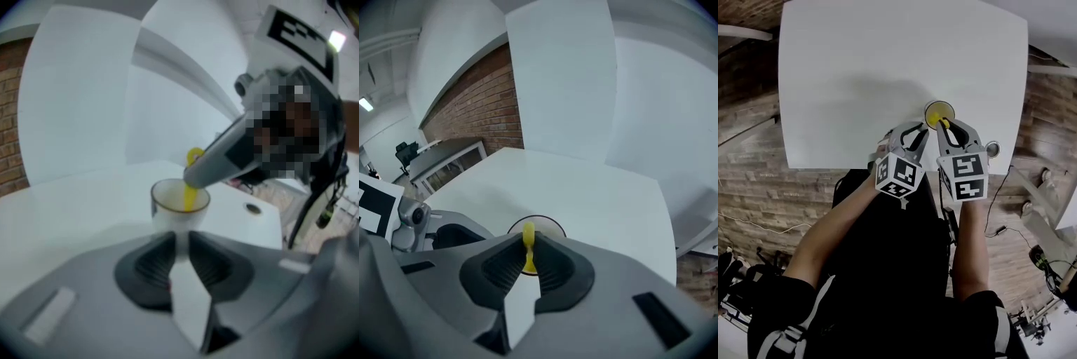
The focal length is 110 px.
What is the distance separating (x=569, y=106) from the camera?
32.7 cm

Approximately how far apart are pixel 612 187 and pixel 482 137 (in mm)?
1174

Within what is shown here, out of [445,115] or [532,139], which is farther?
[445,115]

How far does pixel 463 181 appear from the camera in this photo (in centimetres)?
38.2

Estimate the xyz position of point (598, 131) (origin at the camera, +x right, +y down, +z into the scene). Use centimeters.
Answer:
(21.3, -16.6, 32.7)

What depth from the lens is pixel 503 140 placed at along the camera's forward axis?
868 mm

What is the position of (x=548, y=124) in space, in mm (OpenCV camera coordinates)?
(44, -227, 409)

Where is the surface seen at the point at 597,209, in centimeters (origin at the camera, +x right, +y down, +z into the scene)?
(14.7, 7.5, 24.1)

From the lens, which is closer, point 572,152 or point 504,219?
point 504,219

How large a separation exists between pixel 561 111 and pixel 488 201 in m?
0.402

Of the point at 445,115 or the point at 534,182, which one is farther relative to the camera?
the point at 445,115

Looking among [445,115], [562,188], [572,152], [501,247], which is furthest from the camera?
[445,115]

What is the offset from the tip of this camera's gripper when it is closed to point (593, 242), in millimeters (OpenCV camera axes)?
(128, 74, 80)

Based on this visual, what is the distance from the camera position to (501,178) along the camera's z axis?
0.375m

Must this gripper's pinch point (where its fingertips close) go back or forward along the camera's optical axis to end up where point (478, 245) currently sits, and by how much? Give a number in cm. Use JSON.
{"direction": "back", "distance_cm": 4.0}

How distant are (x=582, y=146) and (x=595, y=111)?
0.134 m

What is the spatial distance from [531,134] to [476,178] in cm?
31.7

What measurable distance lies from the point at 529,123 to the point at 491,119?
0.549 m

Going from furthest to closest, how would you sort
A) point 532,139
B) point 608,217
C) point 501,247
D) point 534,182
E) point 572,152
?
point 532,139, point 572,152, point 534,182, point 608,217, point 501,247

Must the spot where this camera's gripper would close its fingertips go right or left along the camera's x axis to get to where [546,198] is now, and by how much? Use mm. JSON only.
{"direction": "right", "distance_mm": 37}

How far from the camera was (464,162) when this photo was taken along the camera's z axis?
5.237ft

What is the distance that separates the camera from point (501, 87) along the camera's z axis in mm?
559

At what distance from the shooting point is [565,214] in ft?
0.800

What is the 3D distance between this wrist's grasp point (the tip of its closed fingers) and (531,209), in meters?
0.162

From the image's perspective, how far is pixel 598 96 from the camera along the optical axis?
10.34 inches

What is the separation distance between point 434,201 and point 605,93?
0.705m

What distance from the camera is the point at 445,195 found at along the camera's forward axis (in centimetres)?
32.6
